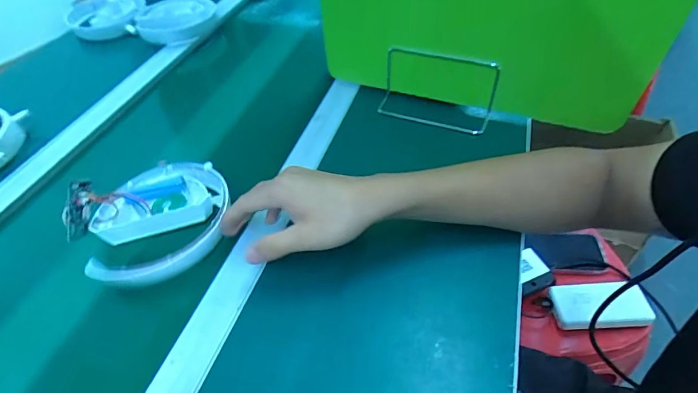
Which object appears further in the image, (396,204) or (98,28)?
(98,28)

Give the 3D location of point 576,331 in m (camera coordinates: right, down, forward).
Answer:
(0.366, 0.216, 0.636)

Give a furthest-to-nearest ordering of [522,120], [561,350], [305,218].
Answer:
1. [561,350]
2. [522,120]
3. [305,218]

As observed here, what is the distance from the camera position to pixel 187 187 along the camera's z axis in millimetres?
457

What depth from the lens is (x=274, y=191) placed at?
343mm

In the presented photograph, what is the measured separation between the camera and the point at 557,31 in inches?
16.34

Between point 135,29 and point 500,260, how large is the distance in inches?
29.97

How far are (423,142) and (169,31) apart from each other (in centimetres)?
53.2

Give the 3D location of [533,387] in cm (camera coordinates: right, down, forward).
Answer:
(20.9, 21.6, 44.8)

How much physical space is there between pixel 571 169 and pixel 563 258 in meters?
0.387

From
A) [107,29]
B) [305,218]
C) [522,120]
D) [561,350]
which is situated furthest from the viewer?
[107,29]

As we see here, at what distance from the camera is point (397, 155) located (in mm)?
613

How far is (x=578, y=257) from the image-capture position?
2.352 ft

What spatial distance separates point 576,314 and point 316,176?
52.8cm

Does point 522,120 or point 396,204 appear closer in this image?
point 396,204

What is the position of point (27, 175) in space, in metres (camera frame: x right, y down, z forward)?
(-0.452, -0.030, 0.556)

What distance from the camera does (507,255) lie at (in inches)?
15.77

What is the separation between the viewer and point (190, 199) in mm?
455

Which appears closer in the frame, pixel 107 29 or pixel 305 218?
pixel 305 218

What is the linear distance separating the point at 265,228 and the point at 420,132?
268mm

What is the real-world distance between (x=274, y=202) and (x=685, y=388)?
340mm

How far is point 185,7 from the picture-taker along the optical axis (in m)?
0.783

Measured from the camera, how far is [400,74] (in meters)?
0.511
